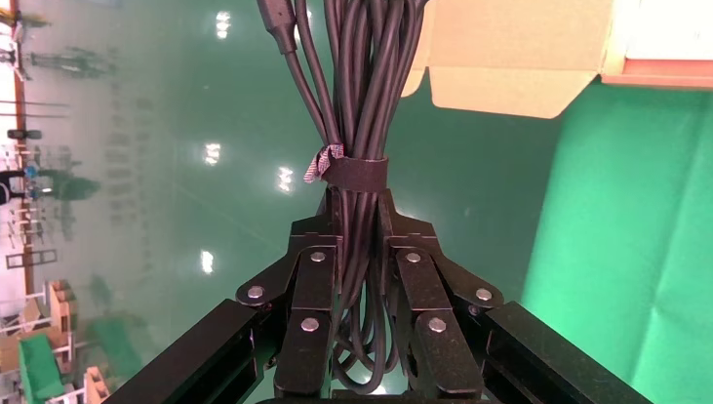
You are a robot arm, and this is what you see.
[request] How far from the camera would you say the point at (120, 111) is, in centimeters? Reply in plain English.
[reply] The point at (120, 111) has a depth from the camera of 130.6 centimeters.
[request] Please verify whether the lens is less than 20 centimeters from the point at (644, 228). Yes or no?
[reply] no
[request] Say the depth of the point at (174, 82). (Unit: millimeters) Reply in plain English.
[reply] The distance between the lens and the point at (174, 82) is 1004 millimeters.
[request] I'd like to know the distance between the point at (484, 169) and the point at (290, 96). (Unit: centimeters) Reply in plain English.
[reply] The distance from the point at (484, 169) to the point at (290, 96) is 36.3 centimeters.
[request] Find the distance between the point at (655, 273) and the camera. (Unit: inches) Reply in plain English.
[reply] The estimated depth of the point at (655, 273) from the camera is 15.6 inches.
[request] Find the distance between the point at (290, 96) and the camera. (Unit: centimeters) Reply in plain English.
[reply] The distance from the camera to the point at (290, 96) is 70.5 centimeters.
